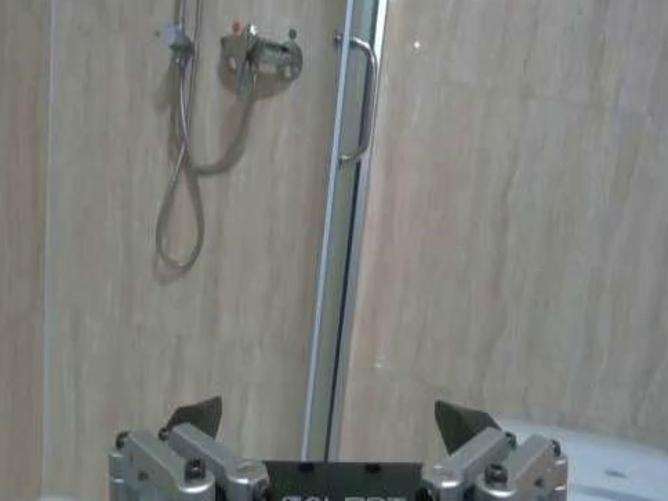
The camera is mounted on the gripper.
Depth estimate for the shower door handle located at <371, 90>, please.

Its depth is about 78.1 cm.

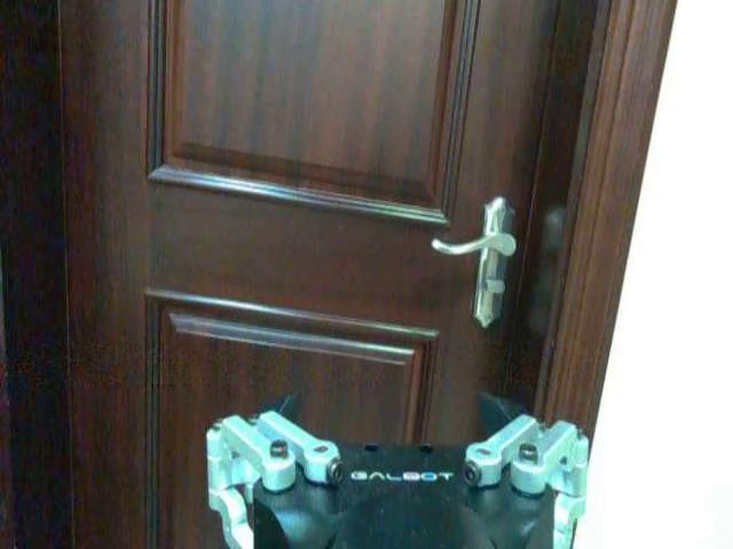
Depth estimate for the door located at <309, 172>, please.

Its depth is about 55.3 cm.

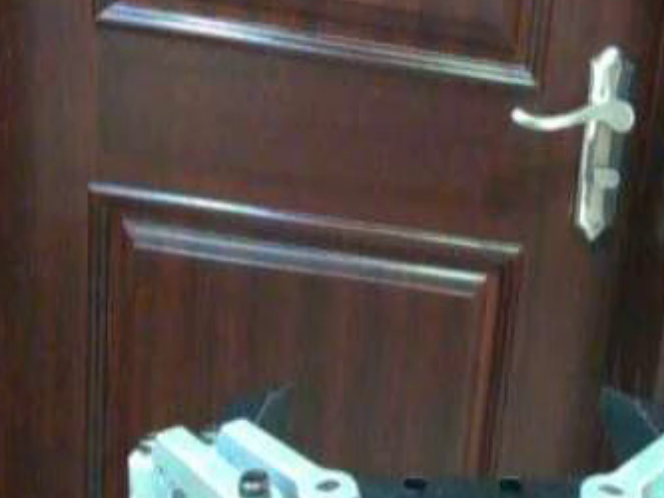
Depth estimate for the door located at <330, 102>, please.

Its depth is about 66.2 cm.

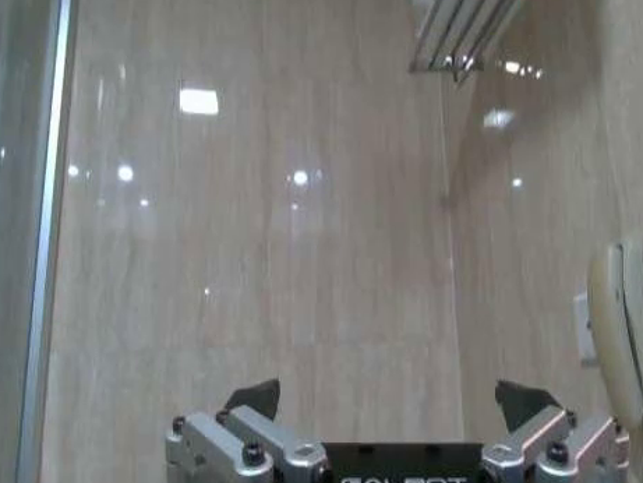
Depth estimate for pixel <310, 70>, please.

Its depth is about 139.3 cm.

